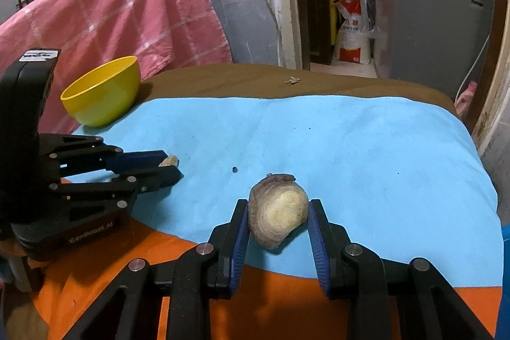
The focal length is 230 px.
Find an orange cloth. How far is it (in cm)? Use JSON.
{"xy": [278, 315], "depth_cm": 8.5}
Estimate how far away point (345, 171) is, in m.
0.139
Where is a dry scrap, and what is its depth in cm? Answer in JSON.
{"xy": [292, 81], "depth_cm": 22.6}
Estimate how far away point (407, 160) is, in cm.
12.3
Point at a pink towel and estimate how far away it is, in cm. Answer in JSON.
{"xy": [104, 15], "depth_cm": 27.8}
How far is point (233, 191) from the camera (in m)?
0.159
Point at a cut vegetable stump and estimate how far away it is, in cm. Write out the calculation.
Pixel: (278, 210)
Edge pixels: (253, 185), (294, 229)
Size in pixels = sqrt((294 - 253)**2 + (229 - 185)**2) = 60 px
Real size ~ 3.1 cm
Depth = focal length * real size / size in pixels = 230 * 3.1 / 60 = 11.9 cm
